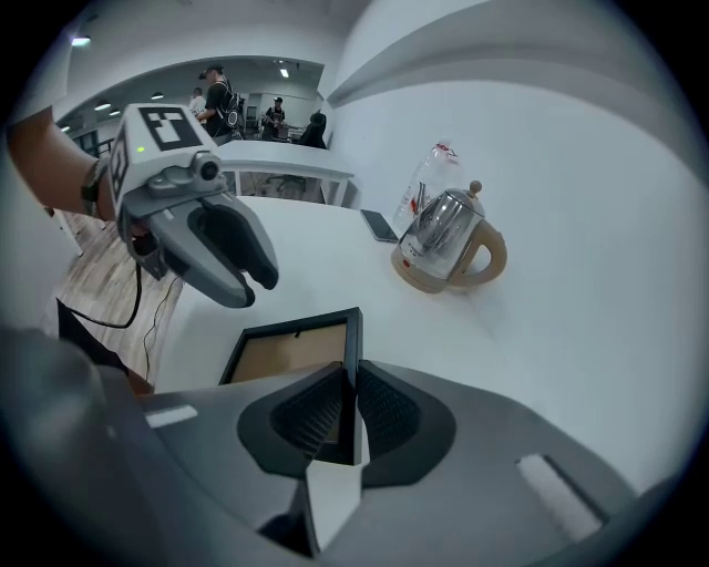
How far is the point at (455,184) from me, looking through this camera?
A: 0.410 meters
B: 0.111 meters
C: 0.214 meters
A
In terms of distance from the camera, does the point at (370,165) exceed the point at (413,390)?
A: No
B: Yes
B
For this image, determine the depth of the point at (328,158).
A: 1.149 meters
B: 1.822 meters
A
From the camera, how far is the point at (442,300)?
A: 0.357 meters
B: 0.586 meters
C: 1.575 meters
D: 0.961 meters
A
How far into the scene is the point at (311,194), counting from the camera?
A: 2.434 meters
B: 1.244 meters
A
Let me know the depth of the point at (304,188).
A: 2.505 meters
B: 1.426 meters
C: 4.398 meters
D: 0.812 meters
A
